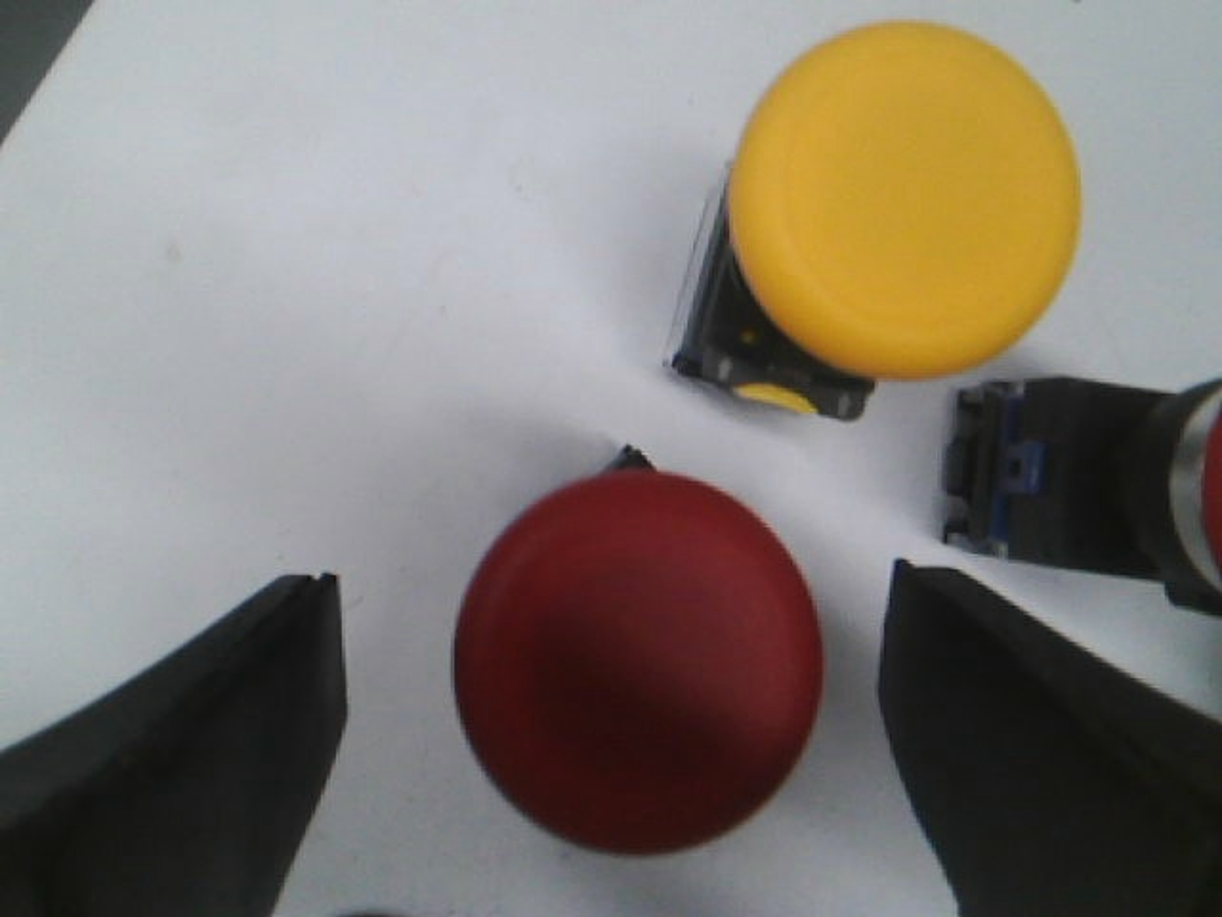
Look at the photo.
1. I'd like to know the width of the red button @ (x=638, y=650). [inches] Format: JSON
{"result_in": 1.5}
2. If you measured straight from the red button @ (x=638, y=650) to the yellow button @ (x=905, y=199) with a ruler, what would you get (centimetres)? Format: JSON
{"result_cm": 5.6}
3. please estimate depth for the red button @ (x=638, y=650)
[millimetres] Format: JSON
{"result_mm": 95}
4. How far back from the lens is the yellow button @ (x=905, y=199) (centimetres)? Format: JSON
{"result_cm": 10.1}
